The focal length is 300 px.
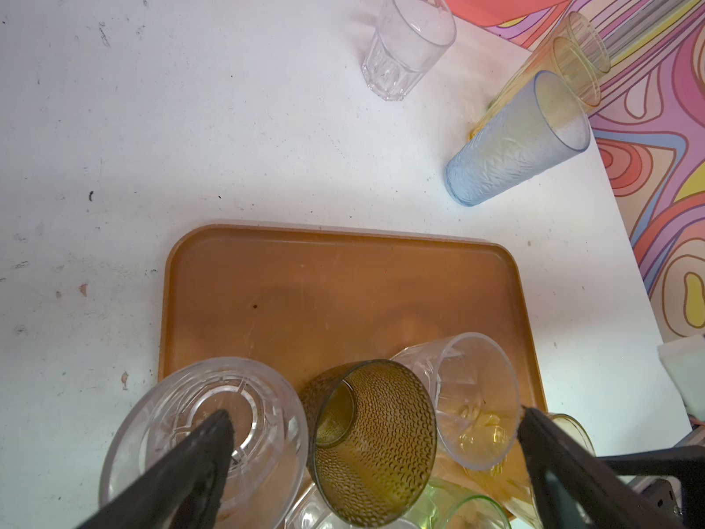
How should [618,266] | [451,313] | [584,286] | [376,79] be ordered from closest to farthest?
[451,313]
[376,79]
[584,286]
[618,266]

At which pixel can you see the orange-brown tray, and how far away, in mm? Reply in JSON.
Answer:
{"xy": [339, 283], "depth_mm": 283}

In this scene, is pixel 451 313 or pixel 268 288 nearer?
pixel 268 288

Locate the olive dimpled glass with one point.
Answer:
(371,440)

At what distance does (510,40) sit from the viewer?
579mm

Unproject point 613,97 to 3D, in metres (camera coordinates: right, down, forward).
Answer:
(0.581, -0.348, 0.607)

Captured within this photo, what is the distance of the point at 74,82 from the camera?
0.800 feet

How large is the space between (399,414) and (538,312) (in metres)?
0.291

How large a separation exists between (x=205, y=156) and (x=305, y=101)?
0.122m

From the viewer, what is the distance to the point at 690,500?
163 millimetres

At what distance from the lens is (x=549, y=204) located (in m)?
0.461

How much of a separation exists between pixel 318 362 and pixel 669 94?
2.611 ft

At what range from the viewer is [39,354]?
200 mm

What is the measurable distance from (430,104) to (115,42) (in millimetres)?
341

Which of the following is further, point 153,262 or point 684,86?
point 684,86

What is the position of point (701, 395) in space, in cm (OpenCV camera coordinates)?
(16.1, 5.7, 12.4)

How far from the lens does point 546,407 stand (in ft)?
1.097

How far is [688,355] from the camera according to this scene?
127 mm

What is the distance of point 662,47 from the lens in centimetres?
52.8
